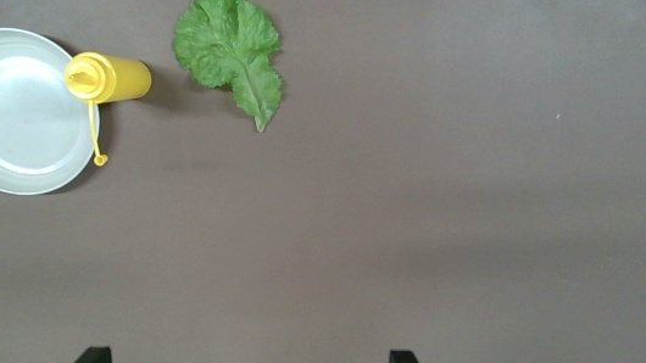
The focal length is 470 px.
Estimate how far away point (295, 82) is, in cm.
58.3
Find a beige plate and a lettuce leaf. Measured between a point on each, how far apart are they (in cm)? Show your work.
Beige plate: at (3, 110), depth: about 58.9 cm
Lettuce leaf: at (232, 48), depth: about 56.1 cm
Offset across the image: about 30.0 cm
Depth offset = 58.9 - 56.1 = 2.8 cm
Total distance = sqrt(offset across the image^2 + depth offset^2) = sqrt(30.0^2 + 2.8^2) = 30.1 cm
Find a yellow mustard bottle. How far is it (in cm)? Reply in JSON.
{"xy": [112, 78], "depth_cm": 45.0}
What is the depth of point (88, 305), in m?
0.660
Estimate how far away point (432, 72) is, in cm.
57.8
